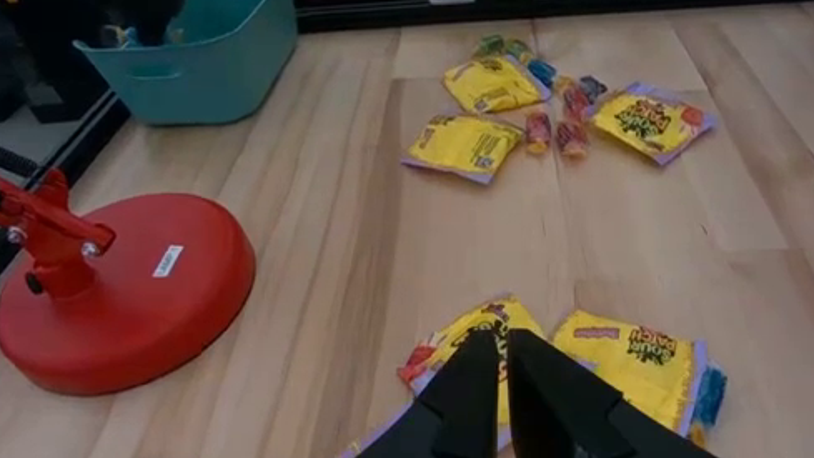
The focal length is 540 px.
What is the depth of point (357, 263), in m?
0.347
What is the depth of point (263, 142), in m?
0.455
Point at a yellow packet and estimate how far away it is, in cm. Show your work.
Position in the image: (491, 84)
Opposite edges: (451, 94), (530, 74)
Size in pixels = sqrt((530 - 451)^2 + (94 - 74)^2) = 81 px
True size ≈ 7.3 cm
Distance = focal length * true size / size in pixels = 540 * 7.3 / 81 = 48.7 cm
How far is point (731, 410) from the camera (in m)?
0.258
